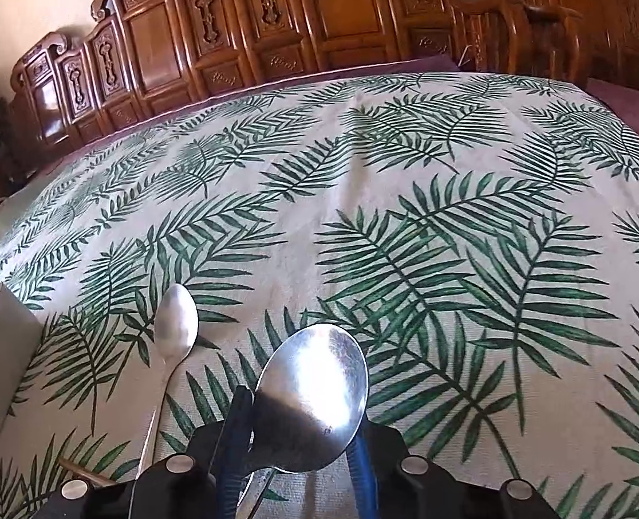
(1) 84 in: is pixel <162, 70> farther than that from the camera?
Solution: no
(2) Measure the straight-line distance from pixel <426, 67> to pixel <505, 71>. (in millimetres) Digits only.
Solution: 362
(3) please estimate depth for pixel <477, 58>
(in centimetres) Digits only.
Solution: 73.4
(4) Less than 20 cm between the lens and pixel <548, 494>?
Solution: yes
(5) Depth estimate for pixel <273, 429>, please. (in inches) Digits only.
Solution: 4.3
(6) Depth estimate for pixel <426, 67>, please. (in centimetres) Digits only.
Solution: 86.4
